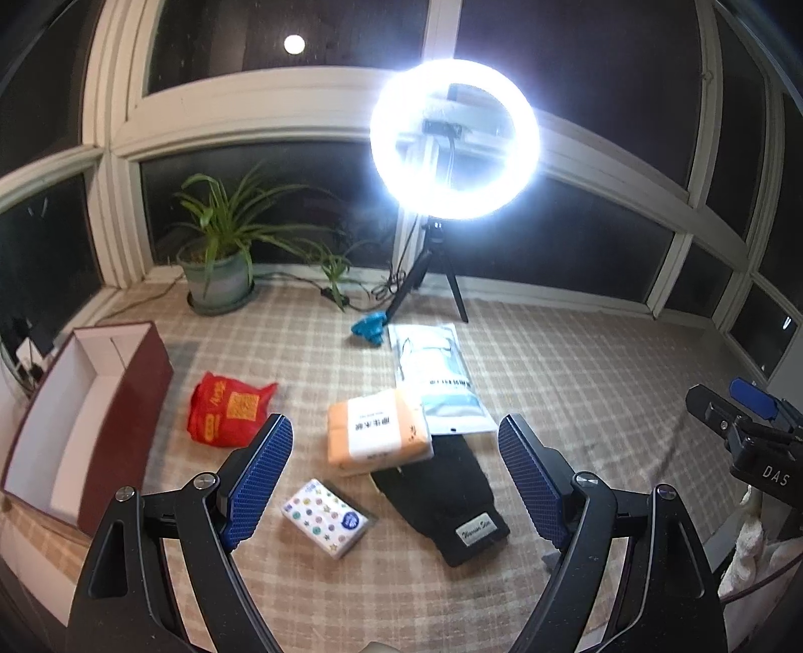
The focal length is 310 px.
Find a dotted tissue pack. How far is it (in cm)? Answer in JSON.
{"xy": [326, 518], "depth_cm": 25.0}
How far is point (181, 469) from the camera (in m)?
0.278
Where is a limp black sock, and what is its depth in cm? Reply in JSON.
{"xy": [442, 503], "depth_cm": 28.6}
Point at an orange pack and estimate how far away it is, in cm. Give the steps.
Location: (377, 437)
Opposite edges: (327, 444), (425, 419)
Size in pixels = sqrt((425 - 327)**2 + (444 - 419)**2) = 101 px
Physical size ~ 10.6 cm
Distance = focal length * physical size / size in pixels = 310 * 10.6 / 101 = 32.5 cm
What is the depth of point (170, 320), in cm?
49.1
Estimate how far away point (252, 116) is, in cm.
41.1
